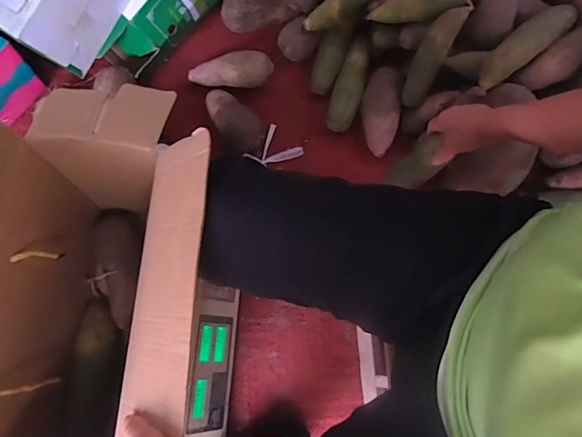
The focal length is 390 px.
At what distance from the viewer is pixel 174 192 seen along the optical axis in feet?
1.096

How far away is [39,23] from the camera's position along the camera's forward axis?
58.5 centimetres

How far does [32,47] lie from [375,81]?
0.614m

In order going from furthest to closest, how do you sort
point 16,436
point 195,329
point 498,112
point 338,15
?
point 338,15
point 195,329
point 498,112
point 16,436

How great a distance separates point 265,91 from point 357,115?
0.660ft

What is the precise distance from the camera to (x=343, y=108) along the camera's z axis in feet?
2.594

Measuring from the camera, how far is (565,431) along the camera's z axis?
23.0 centimetres

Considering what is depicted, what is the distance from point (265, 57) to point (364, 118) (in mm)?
232

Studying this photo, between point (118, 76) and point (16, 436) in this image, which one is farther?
point (118, 76)

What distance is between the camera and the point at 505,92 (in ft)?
2.320

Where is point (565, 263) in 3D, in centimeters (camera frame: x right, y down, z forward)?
(17.2, 2.8, 26.6)

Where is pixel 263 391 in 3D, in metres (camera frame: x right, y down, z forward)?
(-0.049, 0.301, 0.680)

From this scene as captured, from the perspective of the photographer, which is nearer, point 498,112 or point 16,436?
point 16,436

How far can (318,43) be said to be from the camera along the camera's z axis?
801 mm

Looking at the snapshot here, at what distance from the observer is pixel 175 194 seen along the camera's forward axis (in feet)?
1.093

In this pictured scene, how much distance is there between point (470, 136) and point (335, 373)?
444 millimetres

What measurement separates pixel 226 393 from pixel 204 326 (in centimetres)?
12.4

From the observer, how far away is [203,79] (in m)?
0.787

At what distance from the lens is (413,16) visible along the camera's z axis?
73.7 centimetres

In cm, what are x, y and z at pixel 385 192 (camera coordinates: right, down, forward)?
(9.5, -2.6, 41.2)

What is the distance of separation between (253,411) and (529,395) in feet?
1.682

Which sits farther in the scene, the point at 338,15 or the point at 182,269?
the point at 338,15

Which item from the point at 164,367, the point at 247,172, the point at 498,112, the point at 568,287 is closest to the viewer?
the point at 568,287
